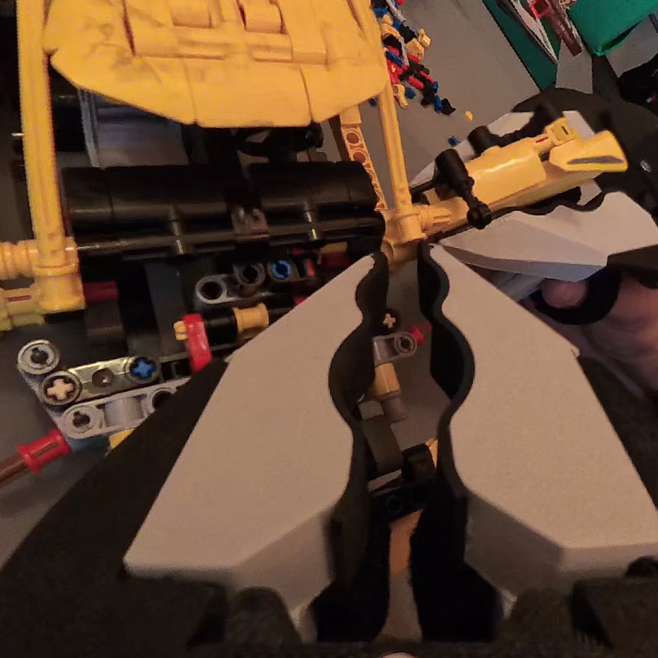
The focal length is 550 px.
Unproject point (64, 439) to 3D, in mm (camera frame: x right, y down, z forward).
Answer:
(-55, 23, 132)

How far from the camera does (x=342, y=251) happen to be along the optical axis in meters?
0.150

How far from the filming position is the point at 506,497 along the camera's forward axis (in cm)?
7.0

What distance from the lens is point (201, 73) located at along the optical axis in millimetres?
114

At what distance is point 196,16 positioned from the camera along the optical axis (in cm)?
11.7

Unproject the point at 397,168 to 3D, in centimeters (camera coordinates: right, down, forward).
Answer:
(2.0, -4.3, 14.4)

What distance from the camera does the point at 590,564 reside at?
6.1 centimetres

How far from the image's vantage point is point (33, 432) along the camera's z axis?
15.0 centimetres

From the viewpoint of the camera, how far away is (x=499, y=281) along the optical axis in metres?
0.199

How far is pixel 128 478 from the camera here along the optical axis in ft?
0.262

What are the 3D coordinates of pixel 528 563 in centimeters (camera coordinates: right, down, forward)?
(2.5, 2.8, 6.5)

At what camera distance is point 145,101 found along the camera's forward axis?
0.109m
